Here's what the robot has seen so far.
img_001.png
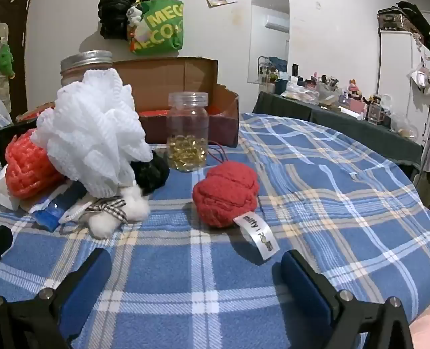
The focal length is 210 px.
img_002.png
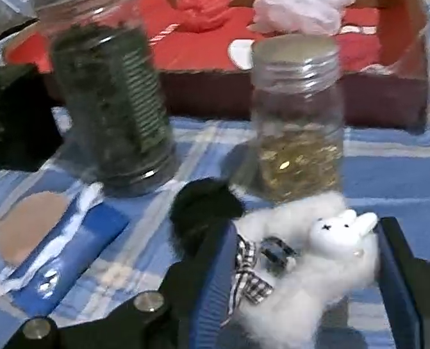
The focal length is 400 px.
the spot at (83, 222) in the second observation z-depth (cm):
19.4
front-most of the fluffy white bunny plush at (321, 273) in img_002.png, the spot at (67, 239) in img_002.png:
fluffy white bunny plush at (321, 273) in img_002.png
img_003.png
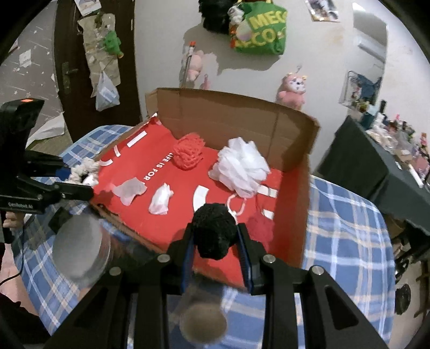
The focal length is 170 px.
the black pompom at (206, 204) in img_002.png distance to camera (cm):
17.3
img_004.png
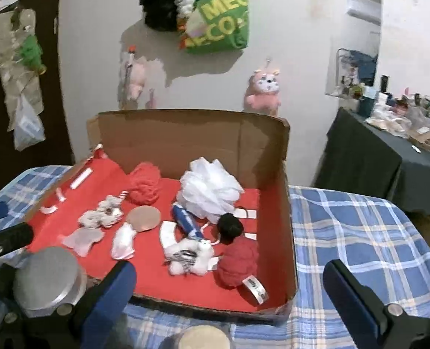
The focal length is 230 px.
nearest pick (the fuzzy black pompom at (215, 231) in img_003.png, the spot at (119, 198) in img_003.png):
fuzzy black pompom at (215, 231) in img_003.png
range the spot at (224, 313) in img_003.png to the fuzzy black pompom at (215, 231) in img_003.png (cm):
13.8
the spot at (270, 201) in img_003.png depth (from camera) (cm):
28.1
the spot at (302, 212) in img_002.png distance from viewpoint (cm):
12.1
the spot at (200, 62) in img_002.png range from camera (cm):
34.8
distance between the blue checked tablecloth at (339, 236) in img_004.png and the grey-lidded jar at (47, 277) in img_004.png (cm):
35.2
